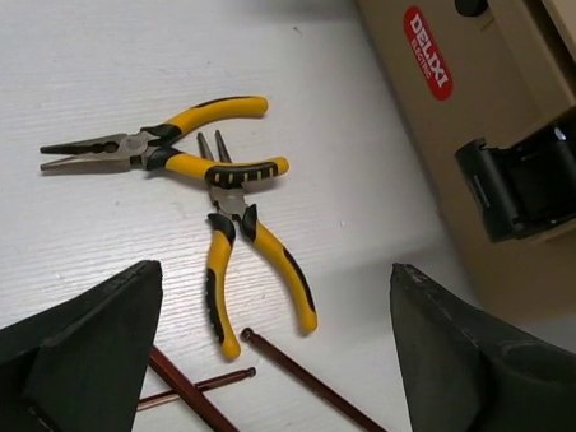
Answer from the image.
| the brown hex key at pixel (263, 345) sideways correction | Left 0.013 metres. |
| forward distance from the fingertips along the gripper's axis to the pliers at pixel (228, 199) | 0.150 metres. |
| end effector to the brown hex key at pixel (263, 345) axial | 0.060 metres. |
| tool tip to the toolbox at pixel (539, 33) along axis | 0.153 metres. |
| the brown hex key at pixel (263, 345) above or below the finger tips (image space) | Below. |
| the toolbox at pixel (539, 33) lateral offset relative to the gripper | Right 0.132 metres. |
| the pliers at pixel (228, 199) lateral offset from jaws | Left 0.039 metres. |
